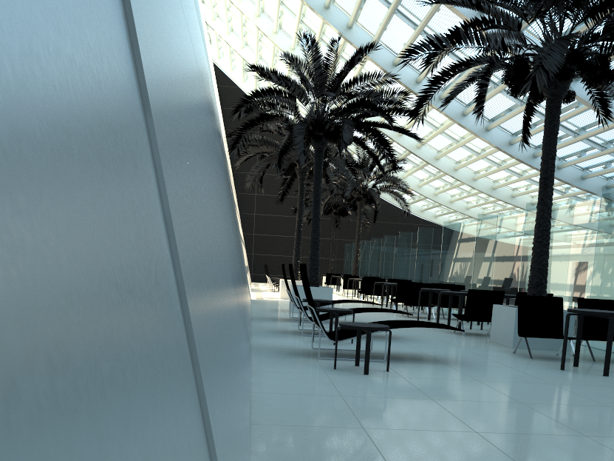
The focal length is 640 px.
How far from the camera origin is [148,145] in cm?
183

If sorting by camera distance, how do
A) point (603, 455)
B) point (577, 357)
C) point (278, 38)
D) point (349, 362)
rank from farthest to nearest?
point (278, 38) > point (577, 357) > point (349, 362) > point (603, 455)

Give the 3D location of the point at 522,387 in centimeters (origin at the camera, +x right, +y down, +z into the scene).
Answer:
(223, 161, 650)

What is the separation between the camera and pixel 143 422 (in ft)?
3.36

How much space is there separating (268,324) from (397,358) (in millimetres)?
4289

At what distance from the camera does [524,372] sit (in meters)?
7.59

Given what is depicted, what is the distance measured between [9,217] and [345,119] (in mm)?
15092

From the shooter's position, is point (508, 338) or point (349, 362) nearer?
point (349, 362)

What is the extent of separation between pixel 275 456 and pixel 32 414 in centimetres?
322

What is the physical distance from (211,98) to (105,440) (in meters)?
12.4

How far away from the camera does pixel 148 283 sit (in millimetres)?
1353

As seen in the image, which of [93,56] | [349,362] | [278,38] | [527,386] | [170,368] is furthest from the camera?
[278,38]

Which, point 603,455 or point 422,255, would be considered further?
point 422,255

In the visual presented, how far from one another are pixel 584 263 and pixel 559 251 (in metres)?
1.03

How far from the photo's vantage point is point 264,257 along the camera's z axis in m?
40.8

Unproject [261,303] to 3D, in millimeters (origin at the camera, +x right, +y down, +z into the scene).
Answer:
(-1304, 2102, 18524)

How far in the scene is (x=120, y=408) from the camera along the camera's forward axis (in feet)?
2.94

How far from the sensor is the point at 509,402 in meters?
5.66

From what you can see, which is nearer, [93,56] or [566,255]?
[93,56]

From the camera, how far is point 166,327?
1489 mm

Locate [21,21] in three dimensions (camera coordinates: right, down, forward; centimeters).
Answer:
(-34, -24, 82)

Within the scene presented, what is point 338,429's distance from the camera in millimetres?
4310

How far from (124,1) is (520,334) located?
870 cm
